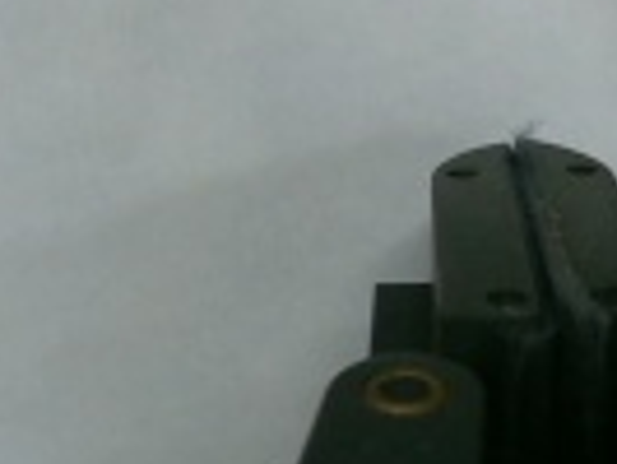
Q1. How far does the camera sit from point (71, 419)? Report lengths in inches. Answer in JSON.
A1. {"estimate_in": 4.5}

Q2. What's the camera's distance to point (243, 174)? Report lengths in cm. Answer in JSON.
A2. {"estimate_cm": 11.4}

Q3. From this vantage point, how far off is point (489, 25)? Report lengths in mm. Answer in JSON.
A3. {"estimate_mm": 113}

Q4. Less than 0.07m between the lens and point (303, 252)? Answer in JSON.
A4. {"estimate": false}

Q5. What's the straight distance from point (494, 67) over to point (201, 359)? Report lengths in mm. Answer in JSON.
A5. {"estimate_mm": 46}

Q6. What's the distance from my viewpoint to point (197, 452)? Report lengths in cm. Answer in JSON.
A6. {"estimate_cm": 11.2}

